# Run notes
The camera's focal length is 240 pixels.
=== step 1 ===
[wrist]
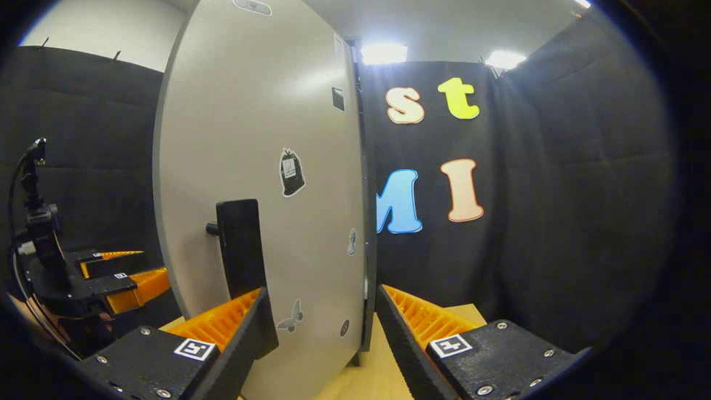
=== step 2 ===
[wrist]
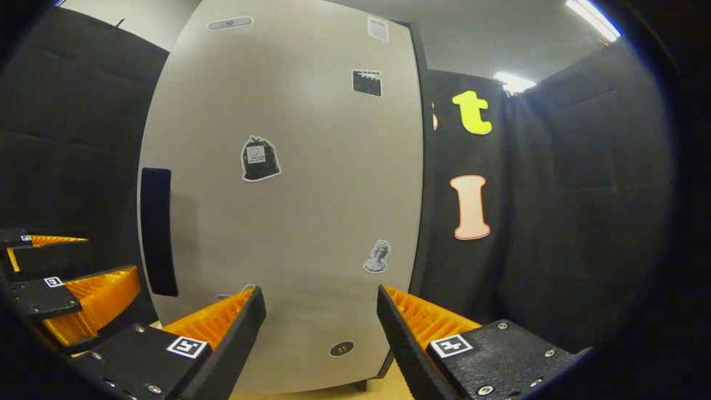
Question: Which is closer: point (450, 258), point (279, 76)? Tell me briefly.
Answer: Should be point (279, 76).

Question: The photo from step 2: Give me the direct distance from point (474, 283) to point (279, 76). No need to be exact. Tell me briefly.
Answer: About 42 inches.

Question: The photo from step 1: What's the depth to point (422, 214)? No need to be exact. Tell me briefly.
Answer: That's 38 inches.

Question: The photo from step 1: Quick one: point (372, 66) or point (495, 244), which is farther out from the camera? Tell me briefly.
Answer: My answer is point (372, 66).

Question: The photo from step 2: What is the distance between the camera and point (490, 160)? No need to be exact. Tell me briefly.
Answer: Roughly 38 inches.

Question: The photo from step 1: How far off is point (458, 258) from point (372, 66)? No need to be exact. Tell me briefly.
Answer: Looks like 48 inches.

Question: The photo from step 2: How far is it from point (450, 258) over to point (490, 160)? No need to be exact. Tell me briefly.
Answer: Straight line: 21 inches.

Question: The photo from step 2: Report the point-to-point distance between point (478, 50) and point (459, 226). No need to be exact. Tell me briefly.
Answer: Close to 46 inches.

